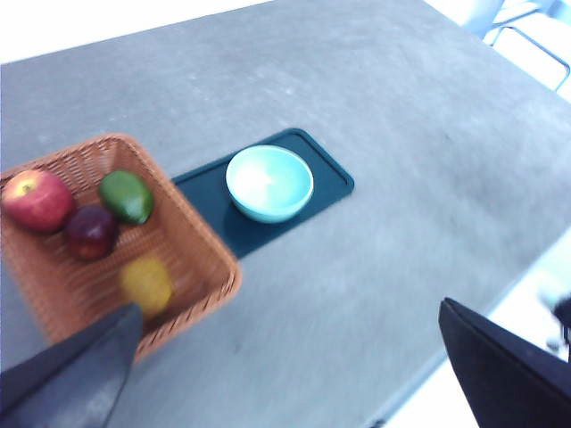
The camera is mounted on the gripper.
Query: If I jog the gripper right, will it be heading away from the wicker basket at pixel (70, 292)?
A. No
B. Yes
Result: B. Yes
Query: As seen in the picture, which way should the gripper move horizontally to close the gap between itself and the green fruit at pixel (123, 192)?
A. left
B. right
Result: A. left
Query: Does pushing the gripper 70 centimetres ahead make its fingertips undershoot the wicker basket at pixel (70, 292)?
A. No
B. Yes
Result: A. No
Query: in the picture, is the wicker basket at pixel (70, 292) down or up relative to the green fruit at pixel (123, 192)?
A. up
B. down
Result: B. down
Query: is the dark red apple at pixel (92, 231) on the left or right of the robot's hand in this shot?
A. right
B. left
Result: B. left
